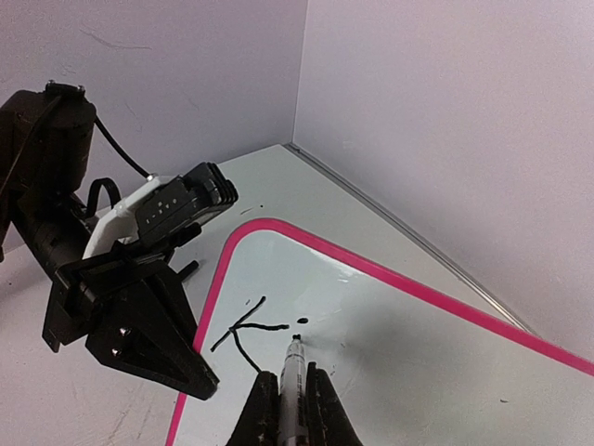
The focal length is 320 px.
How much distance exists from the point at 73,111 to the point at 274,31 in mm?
499

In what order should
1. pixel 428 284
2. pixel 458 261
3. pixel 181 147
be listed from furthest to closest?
pixel 181 147, pixel 458 261, pixel 428 284

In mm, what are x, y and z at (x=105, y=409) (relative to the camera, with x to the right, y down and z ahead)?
(-206, 206, 273)

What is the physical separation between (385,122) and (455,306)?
1.518ft

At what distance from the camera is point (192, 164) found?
2.018ft

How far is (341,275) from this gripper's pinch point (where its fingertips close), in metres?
0.062

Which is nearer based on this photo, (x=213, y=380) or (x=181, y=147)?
(x=213, y=380)

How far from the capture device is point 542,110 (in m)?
0.304

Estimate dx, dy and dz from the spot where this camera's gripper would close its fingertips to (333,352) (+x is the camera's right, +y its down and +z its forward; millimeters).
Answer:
(19, 12, 53)

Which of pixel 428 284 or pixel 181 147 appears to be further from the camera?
pixel 181 147

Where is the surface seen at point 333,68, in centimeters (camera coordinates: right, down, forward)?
(8.3, -30.0, 56.7)

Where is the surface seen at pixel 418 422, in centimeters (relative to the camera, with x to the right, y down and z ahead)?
(6.3, 9.8, 12.9)

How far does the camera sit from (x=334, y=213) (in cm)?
55.1

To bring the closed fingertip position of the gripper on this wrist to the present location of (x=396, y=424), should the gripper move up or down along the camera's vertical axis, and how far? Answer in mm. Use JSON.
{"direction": "down", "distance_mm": 49}

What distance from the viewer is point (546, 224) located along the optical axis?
1.156ft

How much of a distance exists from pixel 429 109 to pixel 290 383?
48.0cm

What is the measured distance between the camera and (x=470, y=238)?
1.544 ft

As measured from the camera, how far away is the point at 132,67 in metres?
0.422

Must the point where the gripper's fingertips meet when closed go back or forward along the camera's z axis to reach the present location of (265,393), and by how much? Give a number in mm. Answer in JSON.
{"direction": "back", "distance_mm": 18}

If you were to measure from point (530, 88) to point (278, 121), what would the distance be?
515 mm

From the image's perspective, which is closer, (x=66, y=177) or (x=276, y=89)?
(x=66, y=177)

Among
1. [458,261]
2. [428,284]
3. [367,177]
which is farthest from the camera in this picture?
[367,177]

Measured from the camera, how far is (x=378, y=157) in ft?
1.877

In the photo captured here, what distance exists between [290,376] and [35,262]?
0.521 m

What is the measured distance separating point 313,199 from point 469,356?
0.465 meters

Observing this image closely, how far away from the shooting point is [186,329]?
181 mm

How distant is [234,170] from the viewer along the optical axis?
62.3cm
